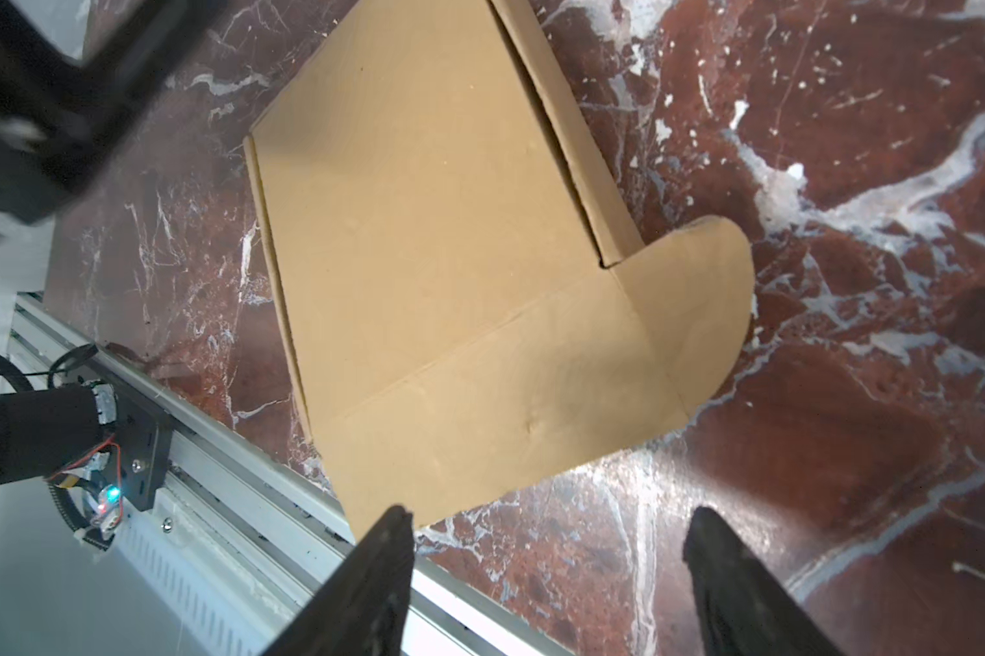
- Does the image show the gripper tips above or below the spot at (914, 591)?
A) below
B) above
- B) above
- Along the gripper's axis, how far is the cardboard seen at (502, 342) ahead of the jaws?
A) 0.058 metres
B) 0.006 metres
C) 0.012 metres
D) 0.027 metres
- A) 0.058 metres
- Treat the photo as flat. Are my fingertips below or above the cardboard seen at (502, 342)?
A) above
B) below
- B) below
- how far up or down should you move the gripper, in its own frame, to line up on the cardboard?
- up 0.004 metres
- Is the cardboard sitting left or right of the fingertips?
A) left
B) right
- A) left
